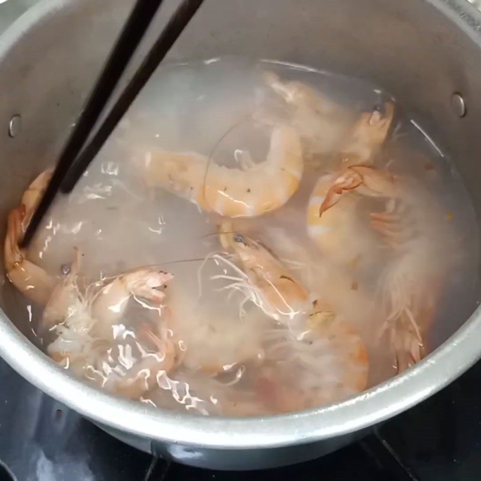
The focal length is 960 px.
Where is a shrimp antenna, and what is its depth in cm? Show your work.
Position in the image: (218, 144)
Endpoints: (202, 193), (254, 111)
Span in pixels = √((254 − 202)² + (193 − 111)²) = 97 px
Actual span ≈ 4.5 cm
Distance = focal length × actual span / span in pixels = 960 × 4.5 / 97 = 44.5 cm
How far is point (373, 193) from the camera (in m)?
0.41
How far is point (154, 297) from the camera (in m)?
0.38
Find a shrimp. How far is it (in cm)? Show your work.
Position in the image: (398, 235)
Endpoints: (346, 169), (421, 356)
Span in pixels = √((421 − 346)² + (356 − 169)²) = 201 px
Actual span ≈ 8.4 cm
Distance = focal length × actual span / span in pixels = 960 × 8.4 / 201 = 40.1 cm
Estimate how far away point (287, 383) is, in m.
0.36
